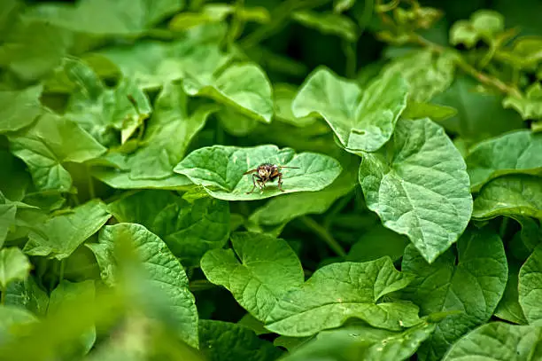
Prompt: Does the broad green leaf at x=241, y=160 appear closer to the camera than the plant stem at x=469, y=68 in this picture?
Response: yes

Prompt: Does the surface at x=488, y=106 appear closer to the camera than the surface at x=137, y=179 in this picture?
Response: no

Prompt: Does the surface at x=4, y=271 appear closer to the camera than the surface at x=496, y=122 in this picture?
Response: yes

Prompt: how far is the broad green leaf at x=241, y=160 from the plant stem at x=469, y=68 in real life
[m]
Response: 0.119 m

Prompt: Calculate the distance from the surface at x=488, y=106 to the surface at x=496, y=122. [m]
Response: 0.008 m

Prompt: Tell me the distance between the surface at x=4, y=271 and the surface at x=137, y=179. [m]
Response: 0.066 m

